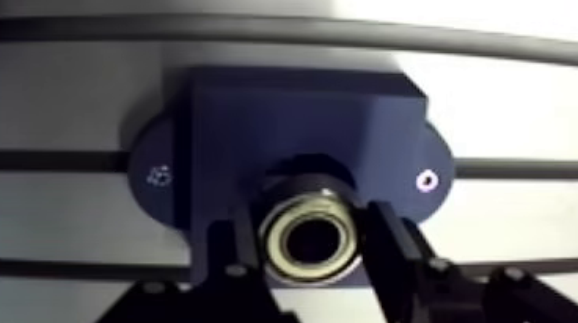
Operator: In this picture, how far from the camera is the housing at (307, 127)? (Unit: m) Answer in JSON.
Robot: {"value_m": 0.188}
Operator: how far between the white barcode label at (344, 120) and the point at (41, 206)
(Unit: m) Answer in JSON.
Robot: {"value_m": null}
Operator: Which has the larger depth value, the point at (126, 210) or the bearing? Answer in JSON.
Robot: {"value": "point at (126, 210)"}
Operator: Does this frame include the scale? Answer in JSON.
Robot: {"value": false}
